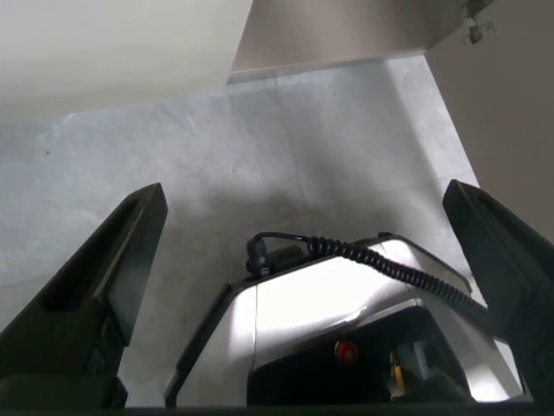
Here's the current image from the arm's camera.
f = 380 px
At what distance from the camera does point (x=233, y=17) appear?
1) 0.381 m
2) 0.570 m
1
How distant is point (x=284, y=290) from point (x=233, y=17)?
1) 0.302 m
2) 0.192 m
1
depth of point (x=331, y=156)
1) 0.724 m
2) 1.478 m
1
